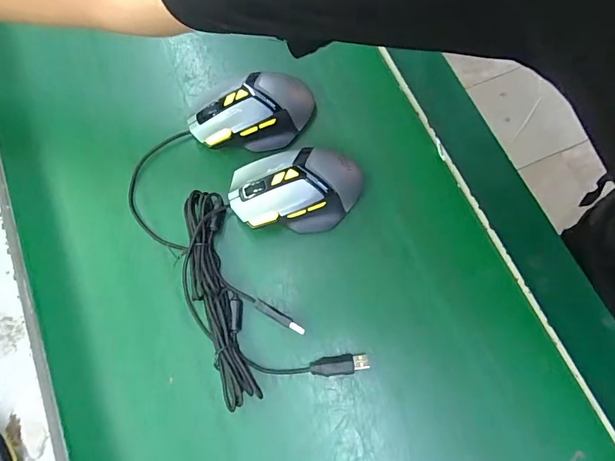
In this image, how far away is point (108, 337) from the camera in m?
0.34

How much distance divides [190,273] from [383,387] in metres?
0.19

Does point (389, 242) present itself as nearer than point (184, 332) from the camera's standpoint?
No

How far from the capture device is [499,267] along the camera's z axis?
367 mm

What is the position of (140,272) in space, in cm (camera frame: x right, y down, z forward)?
(-15.1, 3.8, 35.6)

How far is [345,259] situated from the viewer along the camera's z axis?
0.38 meters

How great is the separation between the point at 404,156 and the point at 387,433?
0.25 metres

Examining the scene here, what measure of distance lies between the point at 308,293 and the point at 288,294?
0.058 feet

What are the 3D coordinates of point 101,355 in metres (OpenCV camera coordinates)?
(-0.176, 0.107, 0.339)

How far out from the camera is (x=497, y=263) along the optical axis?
0.37m

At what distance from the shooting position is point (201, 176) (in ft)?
1.26

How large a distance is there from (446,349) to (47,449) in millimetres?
336

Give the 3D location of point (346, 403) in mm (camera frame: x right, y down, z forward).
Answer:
(31, 141, 335)

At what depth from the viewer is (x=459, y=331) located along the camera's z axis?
1.178 ft

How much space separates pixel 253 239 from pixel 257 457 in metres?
0.18

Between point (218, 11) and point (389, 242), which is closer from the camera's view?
point (218, 11)

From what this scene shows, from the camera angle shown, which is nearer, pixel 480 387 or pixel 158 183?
pixel 480 387

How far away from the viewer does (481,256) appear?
1.218 ft

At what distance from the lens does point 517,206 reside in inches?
14.68

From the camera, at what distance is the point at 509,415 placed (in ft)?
1.08

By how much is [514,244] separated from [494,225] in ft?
0.07
